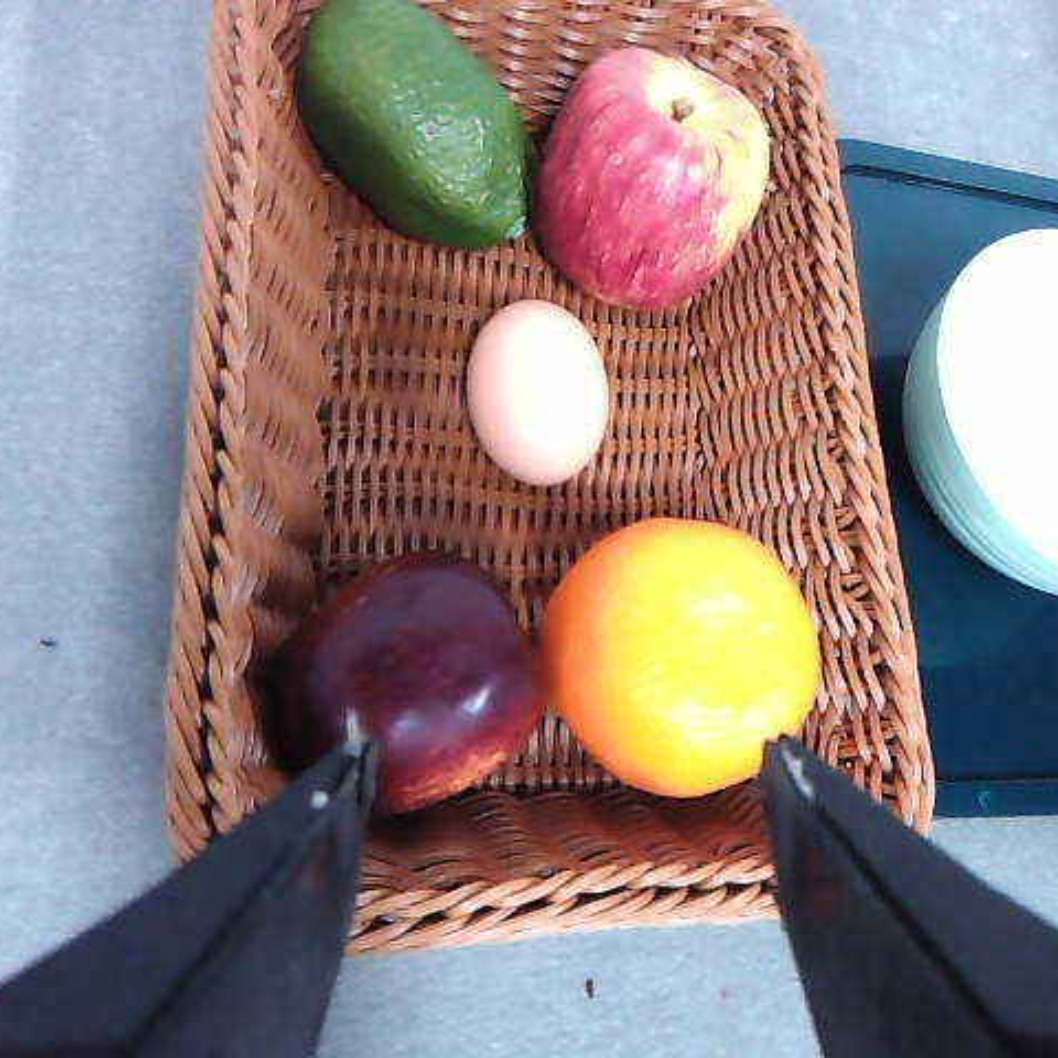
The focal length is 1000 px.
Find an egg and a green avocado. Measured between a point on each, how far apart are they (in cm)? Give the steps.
Egg: pixel (538, 391), depth ≈ 29.2 cm
Green avocado: pixel (413, 115), depth ≈ 29.2 cm
Difference in the image plane ≈ 8.8 cm
Depth difference = 29.2 - 29.2 = 0.0 cm
Straight-line distance = √(difference in the image plane² + depth difference²) = √(8.8² + 0.0²) = 8.8 cm
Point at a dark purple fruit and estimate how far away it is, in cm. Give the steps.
Position in the image: (422, 673)
Opposite edges: (277, 755), (516, 623)
Apparent size = √((516 - 277)² + (755 - 623)²) = 273 px
Physical size ≈ 7.0 cm
Distance = focal length × physical size / apparent size = 1000 × 7.0 / 273 = 25.6 cm
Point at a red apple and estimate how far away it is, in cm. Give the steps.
Position in the image: (657, 175)
Opposite edges: (588, 293), (706, 71)
Apparent size = √((706 - 588)² + (293 - 71)²) = 251 px
Physical size ≈ 7.7 cm
Distance = focal length × physical size / apparent size = 1000 × 7.7 / 251 = 30.7 cm
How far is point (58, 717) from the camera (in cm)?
27.3
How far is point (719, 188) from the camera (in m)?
0.30
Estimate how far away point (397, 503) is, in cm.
31.2
